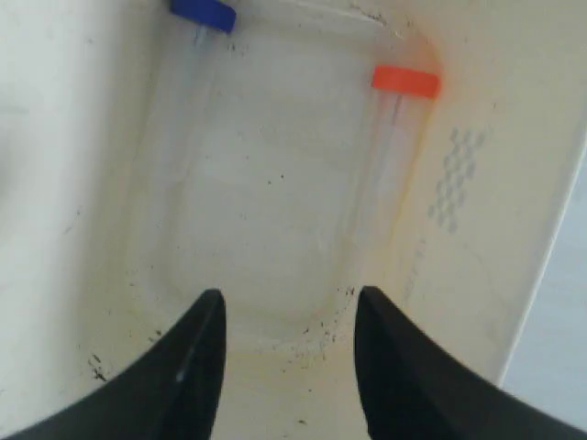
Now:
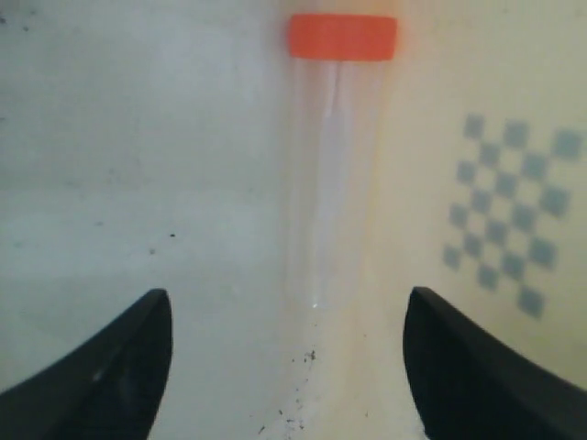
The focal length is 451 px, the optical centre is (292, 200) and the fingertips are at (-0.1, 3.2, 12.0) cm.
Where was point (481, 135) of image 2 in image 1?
[455, 138]
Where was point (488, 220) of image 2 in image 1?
[447, 186]
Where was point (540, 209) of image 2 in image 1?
[465, 175]
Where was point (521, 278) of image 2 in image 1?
[452, 214]
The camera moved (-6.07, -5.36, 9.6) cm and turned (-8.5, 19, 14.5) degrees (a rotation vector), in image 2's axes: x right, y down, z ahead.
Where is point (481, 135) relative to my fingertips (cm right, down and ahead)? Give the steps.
Match in image 1: (455, 138)
Lens distortion: small
Corrected for the turn = (455, 138) rotated by (8.5, -19, -14.5) degrees = (275, 53)
Shift in x = 275 - 481 = -206 px
Pixels from centre = 275 - 292 = -17 px
Depth = (focal length · move right - pixels from centre · move ahead) / shift = (451 · (-6.07) - (-17) · 9.6) / (-206) = (-2737.57 - (-163.2)) / (-206) = -2574.37 / (-206) = 12.5 cm
Right of the camera = (x - centre x) · depth / focal length = (481 - 292) · 12.5 / 451 = 5.2 cm
Down from the camera = (y - centre y) · depth / focal length = (135 - 200) · 12.5 / 451 = -1.8 cm
From the fingertips = (right, down, depth) - fingertips = (5.2, -1.8, 12.5) - (-0.1, 3.2, 12.0) = (5.3, -5.0, 0.5) cm
Between the fingers? no
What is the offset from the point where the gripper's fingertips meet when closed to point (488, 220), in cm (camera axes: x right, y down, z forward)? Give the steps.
Match in image 1: (447, 186)
Lens distortion: small
Corrected for the turn = (447, 186) rotated by (8.5, -19, -14.5) degrees = (278, 102)
Shift in x = 278 - 488 = -210 px
Pixels from centre = 278 - 292 = -14 px
Depth = (focal length · move right - pixels from centre · move ahead) / shift = (451 · (-6.07) - (-14) · 9.6) / (-210) = (-2737.57 - (-134.4)) / (-210) = -2603.17 / (-210) = 12.4 cm
Right of the camera = (x - centre x) · depth / focal length = (488 - 292) · 12.4 / 451 = 5.4 cm
Down from the camera = (y - centre y) · depth / focal length = (220 - 200) · 12.4 / 451 = 0.5 cm
From the fingertips = (right, down, depth) - fingertips = (5.4, 0.5, 12.4) - (-0.1, 3.2, 12.0) = (5.5, -2.7, 0.4) cm
Between the fingers? no
